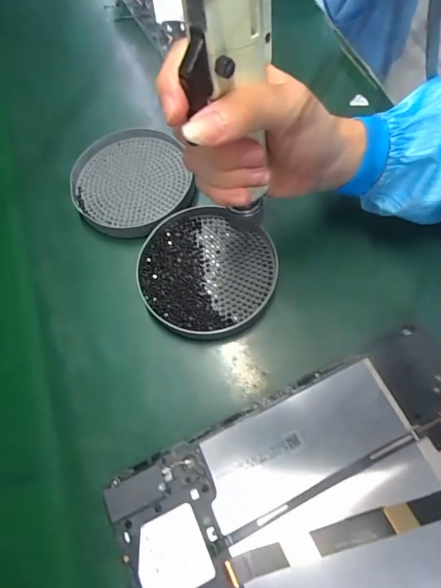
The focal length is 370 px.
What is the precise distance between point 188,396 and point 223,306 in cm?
7.4

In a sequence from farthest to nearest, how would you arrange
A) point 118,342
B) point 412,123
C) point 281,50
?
point 281,50 > point 118,342 > point 412,123

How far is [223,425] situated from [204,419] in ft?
0.09

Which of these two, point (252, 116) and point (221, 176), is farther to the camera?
point (221, 176)

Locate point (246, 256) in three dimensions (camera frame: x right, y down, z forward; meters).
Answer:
(0.022, -0.033, 0.321)

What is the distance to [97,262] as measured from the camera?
1.104 ft

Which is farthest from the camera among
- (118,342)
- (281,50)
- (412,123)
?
(281,50)

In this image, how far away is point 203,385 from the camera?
29.6 cm

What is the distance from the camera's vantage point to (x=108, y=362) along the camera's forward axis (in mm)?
301

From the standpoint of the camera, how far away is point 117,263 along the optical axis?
335mm

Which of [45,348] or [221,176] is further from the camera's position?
[45,348]

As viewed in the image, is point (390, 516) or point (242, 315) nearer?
point (390, 516)

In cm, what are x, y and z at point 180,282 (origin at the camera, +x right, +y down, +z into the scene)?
(-3.4, -1.0, 31.4)

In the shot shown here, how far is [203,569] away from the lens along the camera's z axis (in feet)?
0.74

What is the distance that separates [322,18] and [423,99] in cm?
25.6

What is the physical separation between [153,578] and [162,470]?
0.06 meters

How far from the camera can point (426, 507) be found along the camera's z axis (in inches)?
9.04

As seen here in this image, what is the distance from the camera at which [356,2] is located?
0.57 m

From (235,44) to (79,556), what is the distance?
313 mm

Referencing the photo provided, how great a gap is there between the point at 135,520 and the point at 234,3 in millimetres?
284

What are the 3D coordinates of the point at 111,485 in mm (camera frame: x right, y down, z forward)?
(-70, 122, 246)

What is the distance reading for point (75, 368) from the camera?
0.986 ft

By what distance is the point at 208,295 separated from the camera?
30.9 cm
